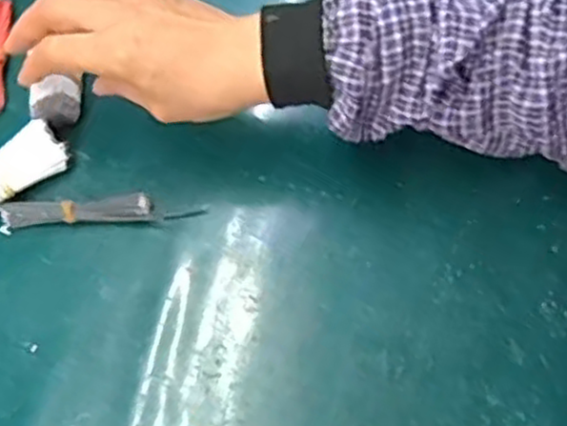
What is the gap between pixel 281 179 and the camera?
46.3cm

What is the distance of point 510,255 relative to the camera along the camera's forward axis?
427 mm

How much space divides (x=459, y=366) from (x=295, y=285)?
10.3 centimetres

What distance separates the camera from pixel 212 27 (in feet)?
1.319

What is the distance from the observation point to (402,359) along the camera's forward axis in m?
0.409

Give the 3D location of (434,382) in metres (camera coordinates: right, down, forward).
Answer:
(0.083, 0.093, 0.403)

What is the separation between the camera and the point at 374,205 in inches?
17.64

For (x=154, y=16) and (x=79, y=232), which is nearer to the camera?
(x=154, y=16)

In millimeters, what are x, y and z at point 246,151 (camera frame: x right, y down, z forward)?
(-24, -40, 473)

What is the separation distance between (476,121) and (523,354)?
132 millimetres

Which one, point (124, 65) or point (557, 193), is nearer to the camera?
point (124, 65)

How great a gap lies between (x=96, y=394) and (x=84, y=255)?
85mm

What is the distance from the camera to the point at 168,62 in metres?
0.394

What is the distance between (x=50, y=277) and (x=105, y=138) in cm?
9.7

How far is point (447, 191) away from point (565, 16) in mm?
128

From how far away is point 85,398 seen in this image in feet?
1.356

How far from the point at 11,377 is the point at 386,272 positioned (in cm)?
22.0

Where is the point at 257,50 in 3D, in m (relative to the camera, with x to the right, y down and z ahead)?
(-0.014, -0.088, 0.392)

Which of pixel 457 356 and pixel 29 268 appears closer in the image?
pixel 457 356

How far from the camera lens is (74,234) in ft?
1.497

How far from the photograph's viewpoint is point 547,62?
356 mm
